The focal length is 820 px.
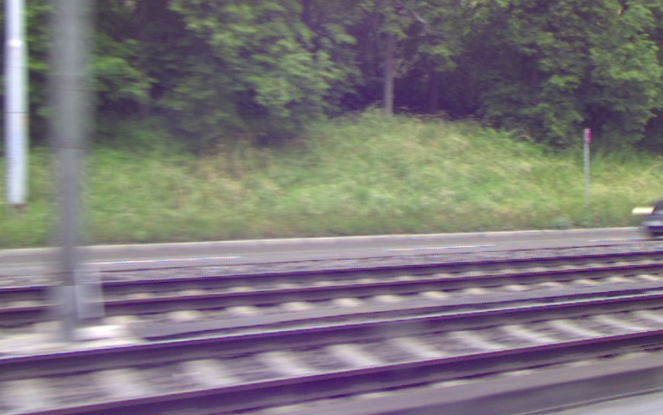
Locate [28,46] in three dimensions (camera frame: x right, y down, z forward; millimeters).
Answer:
(-7885, -4022, 21114)

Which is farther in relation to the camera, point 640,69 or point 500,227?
point 640,69

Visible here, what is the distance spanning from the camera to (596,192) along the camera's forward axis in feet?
89.5

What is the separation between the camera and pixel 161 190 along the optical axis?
20.2 metres

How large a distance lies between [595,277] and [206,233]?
32.6ft

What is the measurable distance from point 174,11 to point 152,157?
15.2 ft

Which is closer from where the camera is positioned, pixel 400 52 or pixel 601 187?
pixel 601 187

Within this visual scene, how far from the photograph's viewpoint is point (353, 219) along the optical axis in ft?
69.8

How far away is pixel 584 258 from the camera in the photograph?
45.5ft

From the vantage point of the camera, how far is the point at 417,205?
2283 cm

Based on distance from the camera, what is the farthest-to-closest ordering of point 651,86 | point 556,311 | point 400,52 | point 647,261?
point 400,52 > point 651,86 > point 647,261 > point 556,311

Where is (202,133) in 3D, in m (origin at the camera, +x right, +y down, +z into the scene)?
(-3.58, -1.98, 22.59)

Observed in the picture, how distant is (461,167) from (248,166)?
725cm

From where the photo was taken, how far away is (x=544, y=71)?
30375 millimetres

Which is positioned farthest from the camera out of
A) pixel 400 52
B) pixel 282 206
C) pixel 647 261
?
pixel 400 52

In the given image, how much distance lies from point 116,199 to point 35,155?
288cm

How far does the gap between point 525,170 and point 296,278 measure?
60.0ft

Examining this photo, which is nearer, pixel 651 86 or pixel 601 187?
pixel 601 187

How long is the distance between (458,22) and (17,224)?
105ft

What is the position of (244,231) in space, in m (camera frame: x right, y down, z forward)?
(-2.08, 0.55, 19.62)

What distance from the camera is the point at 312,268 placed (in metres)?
11.2

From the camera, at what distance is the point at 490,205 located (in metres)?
24.2

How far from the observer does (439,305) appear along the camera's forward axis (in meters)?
8.90
